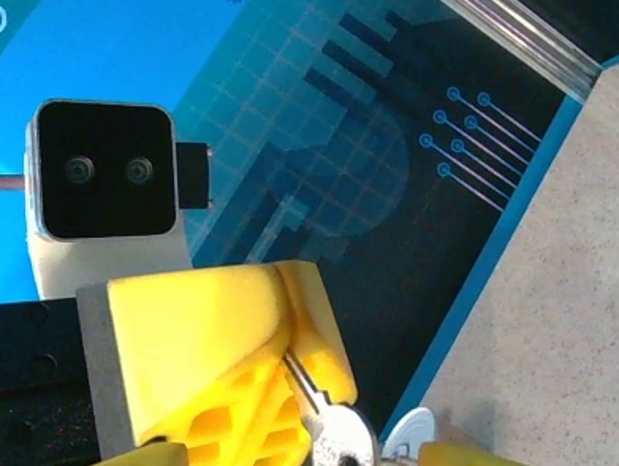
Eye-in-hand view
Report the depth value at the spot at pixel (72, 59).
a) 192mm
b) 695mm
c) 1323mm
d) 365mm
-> b)
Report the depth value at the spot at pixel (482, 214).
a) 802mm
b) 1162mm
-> a)
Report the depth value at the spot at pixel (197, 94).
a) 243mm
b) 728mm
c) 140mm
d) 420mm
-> b)
